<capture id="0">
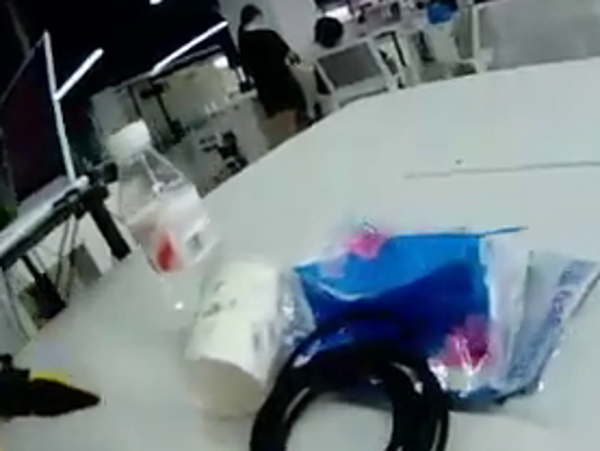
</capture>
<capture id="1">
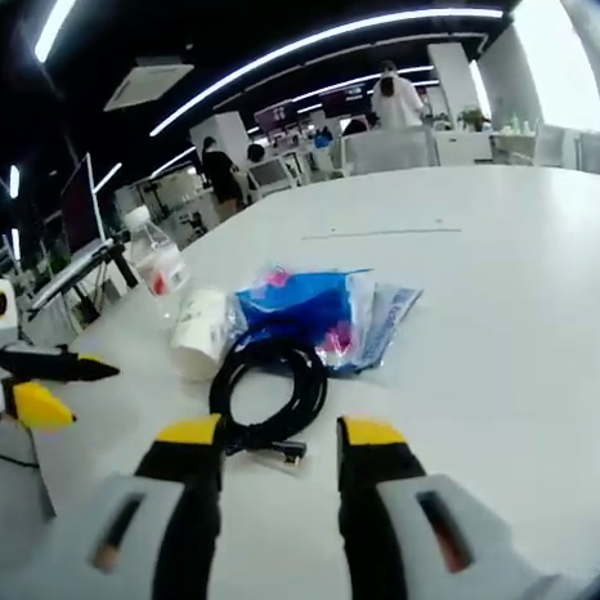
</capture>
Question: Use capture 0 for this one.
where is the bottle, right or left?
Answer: left

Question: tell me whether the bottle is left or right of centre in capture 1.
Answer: left

